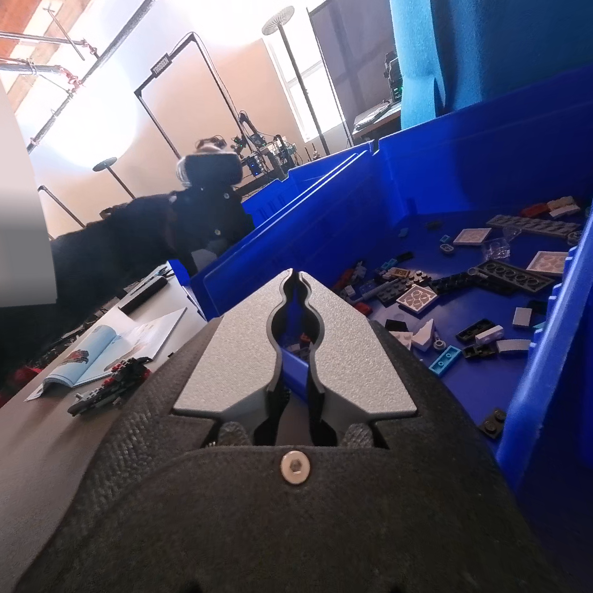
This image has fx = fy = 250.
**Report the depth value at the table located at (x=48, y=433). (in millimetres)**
about 350 millimetres

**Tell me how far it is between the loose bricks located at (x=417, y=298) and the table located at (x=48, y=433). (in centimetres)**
about 51.1 centimetres

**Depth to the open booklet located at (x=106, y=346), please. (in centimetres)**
about 50.3 centimetres

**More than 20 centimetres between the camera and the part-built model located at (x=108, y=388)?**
yes

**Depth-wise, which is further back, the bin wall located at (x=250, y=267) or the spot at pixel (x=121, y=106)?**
the spot at pixel (x=121, y=106)

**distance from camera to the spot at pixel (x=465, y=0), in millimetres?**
about 198 millimetres

